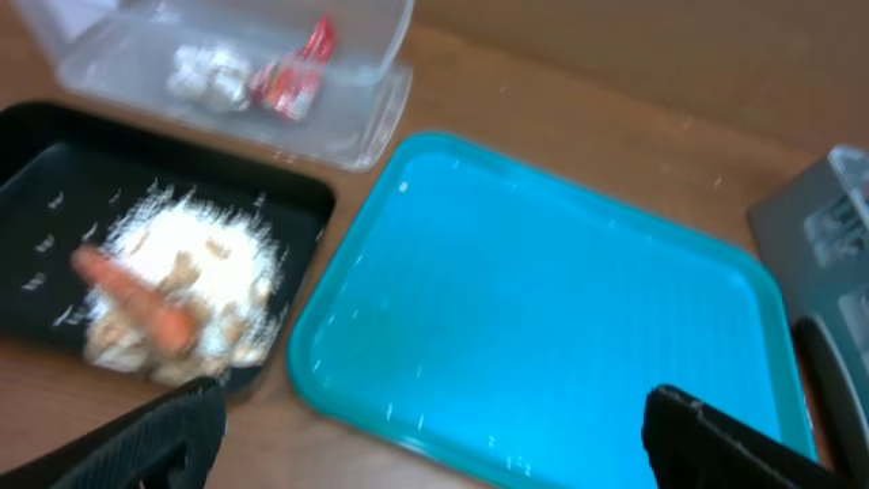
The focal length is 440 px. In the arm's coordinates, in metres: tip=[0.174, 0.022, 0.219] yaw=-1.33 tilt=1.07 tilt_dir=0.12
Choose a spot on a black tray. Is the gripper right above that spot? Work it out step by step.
Black tray: at (74, 154)
Going straight down, the gripper lands: below the picture
Gap right in the picture: about -0.264 m
Gap up in the picture: about 0.248 m
Picture right, in the arm's axes = (cos(yaw), sin(yaw)) = (cos(-1.33), sin(-1.33)) = (0.238, -0.971)
Picture up, in the arm's axes = (-sin(yaw), cos(yaw)) = (0.971, 0.238)
Move = gap right * picture right + gap up * picture up = -0.264 * (0.238, -0.971) + 0.248 * (0.971, 0.238) = (0.178, 0.315) m
Goal = tip + move = (0.174, 0.022) + (0.178, 0.315) = (0.352, 0.337) m
Distance to move = sqrt(0.178^2 + 0.315^2) = 0.362 m
Lined up (within 0.02 m)? 0.362 >= 0.02, so no
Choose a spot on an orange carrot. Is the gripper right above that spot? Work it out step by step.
Orange carrot: at (167, 321)
Going straight down, the gripper lands: below the picture
Gap right in the picture: about -0.128 m
Gap up in the picture: about 0.090 m
Picture right, in the arm's axes = (cos(yaw), sin(yaw)) = (cos(-1.33), sin(-1.33)) = (0.238, -0.971)
Picture up, in the arm's axes = (-sin(yaw), cos(yaw)) = (0.971, 0.238)
Move = gap right * picture right + gap up * picture up = -0.128 * (0.238, -0.971) + 0.090 * (0.971, 0.238) = (0.057, 0.146) m
Goal = tip + move = (0.174, 0.022) + (0.057, 0.146) = (0.231, 0.168) m
Distance to move = sqrt(0.057^2 + 0.146^2) = 0.157 m
Lined up (within 0.02 m)? 0.157 >= 0.02, so no
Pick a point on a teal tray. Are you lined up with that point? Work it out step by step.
Teal tray: at (518, 300)
Going straight down, the gripper lands: below the picture
Gap right in the picture: about 0.125 m
Gap up in the picture: about 0.153 m
Picture right, in the arm's axes = (cos(yaw), sin(yaw)) = (cos(-1.33), sin(-1.33)) = (0.238, -0.971)
Picture up, in the arm's axes = (-sin(yaw), cos(yaw)) = (0.971, 0.238)
Move = gap right * picture right + gap up * picture up = 0.125 * (0.238, -0.971) + 0.153 * (0.971, 0.238) = (0.178, -0.085) m
Goal = tip + move = (0.174, 0.022) + (0.178, -0.085) = (0.352, -0.063) m
Distance to move = sqrt(0.178^2 + (-0.085)^2) = 0.197 m
Lined up (within 0.02 m)? 0.197 >= 0.02, so no
